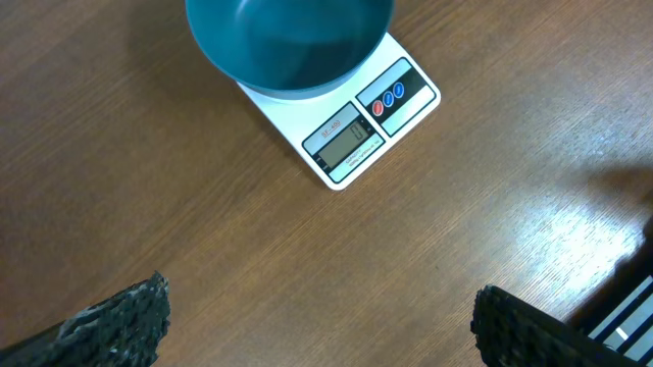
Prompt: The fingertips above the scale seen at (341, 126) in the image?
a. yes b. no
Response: b

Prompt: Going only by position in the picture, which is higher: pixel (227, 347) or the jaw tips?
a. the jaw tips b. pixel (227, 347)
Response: a

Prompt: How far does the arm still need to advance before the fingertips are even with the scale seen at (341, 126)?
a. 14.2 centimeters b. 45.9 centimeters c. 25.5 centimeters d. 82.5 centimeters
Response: c

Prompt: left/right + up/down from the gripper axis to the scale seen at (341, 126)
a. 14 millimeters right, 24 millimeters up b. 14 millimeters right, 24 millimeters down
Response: b

